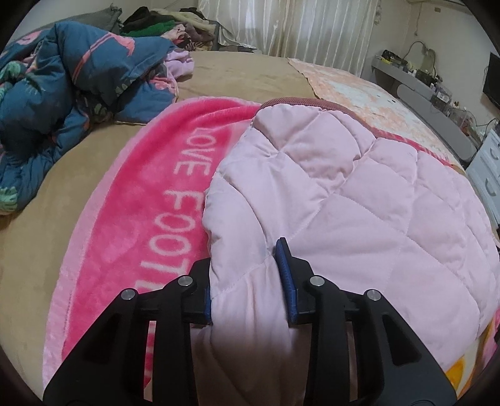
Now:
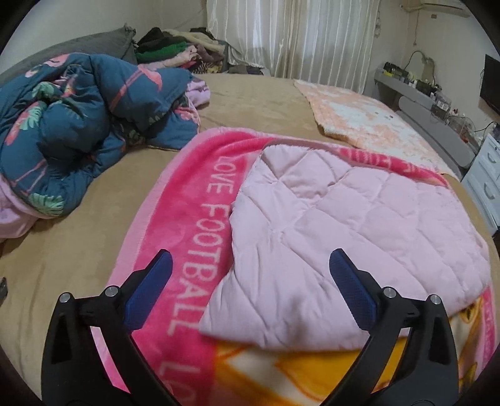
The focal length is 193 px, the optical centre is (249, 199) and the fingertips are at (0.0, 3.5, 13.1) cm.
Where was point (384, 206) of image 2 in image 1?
[431, 193]
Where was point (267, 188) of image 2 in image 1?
[261, 166]
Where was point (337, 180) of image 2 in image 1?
[363, 153]
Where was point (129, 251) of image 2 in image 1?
[73, 258]
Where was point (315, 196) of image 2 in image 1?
[337, 175]
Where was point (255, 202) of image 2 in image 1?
[240, 190]
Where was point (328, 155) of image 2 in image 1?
[348, 118]
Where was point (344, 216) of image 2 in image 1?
[384, 208]
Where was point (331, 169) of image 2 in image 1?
[354, 136]
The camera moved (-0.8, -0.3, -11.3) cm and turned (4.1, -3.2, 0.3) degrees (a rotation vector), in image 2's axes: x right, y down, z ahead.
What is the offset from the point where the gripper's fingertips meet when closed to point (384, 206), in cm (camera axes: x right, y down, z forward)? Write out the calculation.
Match in image 1: (431, 193)
Lens distortion: too large to triangulate
Depth ≈ 21.7 cm
Right of the camera ≈ 18.6 cm
Down from the camera ≈ 1.0 cm
From the fingertips = (right, down, depth) - fingertips = (18.6, 1.0, 21.7) - (0.0, 3.5, 13.1) = (18.6, -2.5, 8.6) cm
Would the fingertips close on that exact spot? no
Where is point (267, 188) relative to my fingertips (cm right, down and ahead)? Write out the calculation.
Match in image 1: (261, 166)
Lens distortion: small
Corrected for the turn = (261, 166) rotated by (-4.1, 3.2, -0.3) degrees = (272, 180)
Parallax in y = 180 - 188 = -8 px, too small to triangulate
Depth ≈ 25.1 cm
Right of the camera = (x - centre x) * depth / focal length = (267 - 249) * 25.1 / 193 = 2.3 cm
Down from the camera = (y - centre y) * depth / focal length = (188 - 199) * 25.1 / 193 = -1.4 cm
From the fingertips = (right, down, depth) - fingertips = (2.3, -1.4, 25.1) - (0.0, 3.5, 13.1) = (2.3, -4.9, 12.0) cm
Would the fingertips close on that exact spot? no
